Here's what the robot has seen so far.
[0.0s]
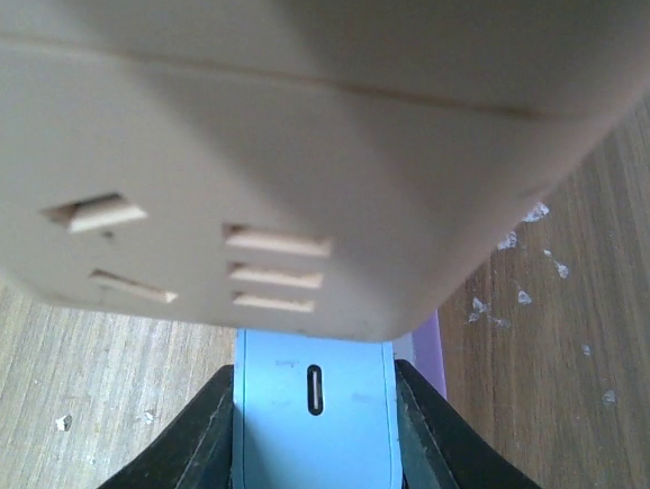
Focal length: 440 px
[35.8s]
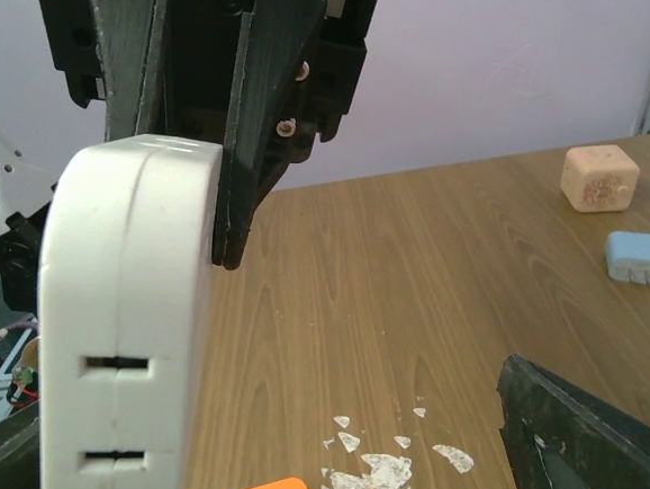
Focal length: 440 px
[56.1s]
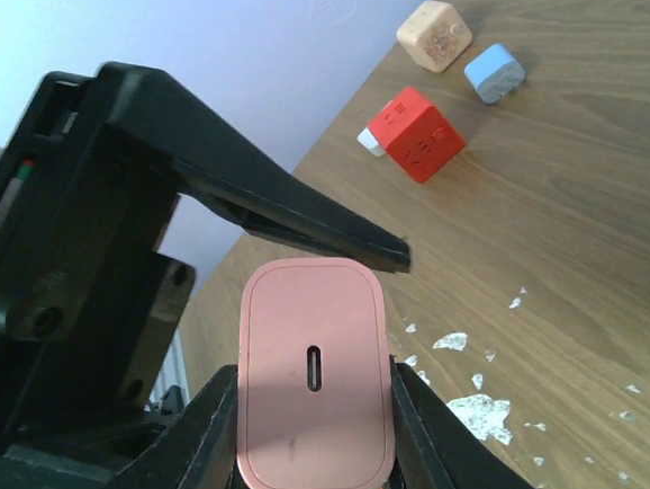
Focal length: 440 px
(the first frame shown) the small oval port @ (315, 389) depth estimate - 76 millimeters
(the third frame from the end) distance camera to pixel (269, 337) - 77 millimeters
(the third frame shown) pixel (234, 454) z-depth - 84 millimeters
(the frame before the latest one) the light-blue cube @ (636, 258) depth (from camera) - 396 millimeters
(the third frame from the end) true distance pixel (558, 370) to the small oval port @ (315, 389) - 105 millimeters
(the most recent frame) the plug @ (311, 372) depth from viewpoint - 81 millimeters
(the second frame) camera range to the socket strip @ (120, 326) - 48 millimeters
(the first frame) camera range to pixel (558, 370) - 145 millimeters
